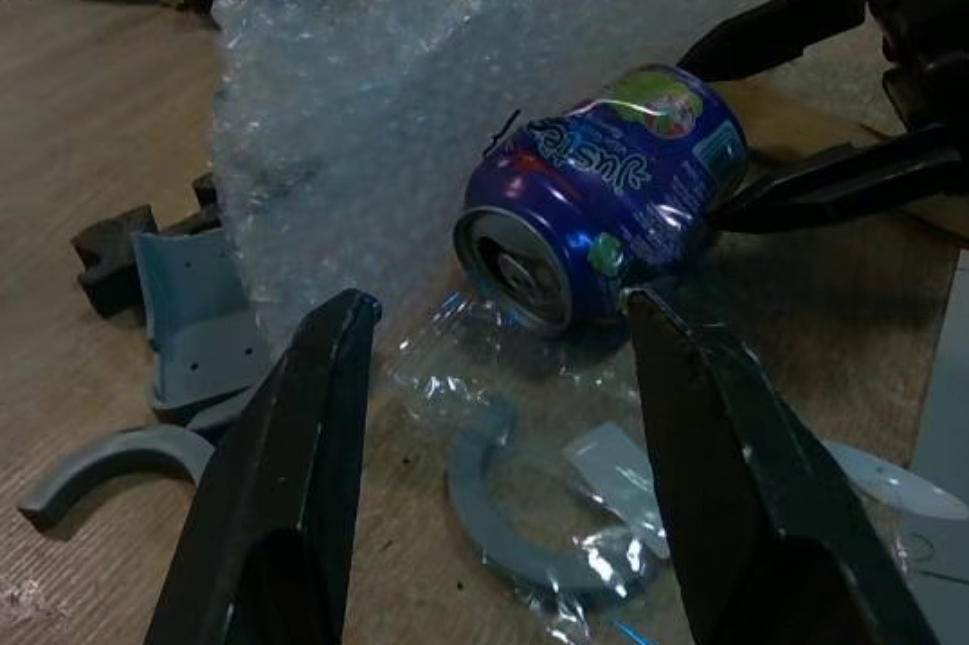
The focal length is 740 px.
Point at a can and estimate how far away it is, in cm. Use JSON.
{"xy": [584, 208], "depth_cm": 23.1}
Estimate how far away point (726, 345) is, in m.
0.09
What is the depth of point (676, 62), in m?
0.32
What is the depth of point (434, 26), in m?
0.26
